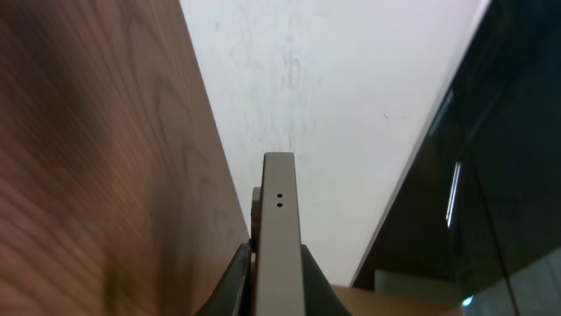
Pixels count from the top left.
The surface at <105, 153> lies at a distance from the surface at <92, 250> of about 9.5 cm.
Measured from the camera, the surface at <352, 85> is 41.0 cm away.
In camera coordinates, the surface at <401, 106> has a depth of 42.6 cm.
The picture puts the surface at <196, 168> at a depth of 48.1 cm.
The z-distance from the camera to the surface at <237, 233> is 79.4 cm.
From the viewpoint of this photo, the surface at <105, 153> is 27.5 cm away.
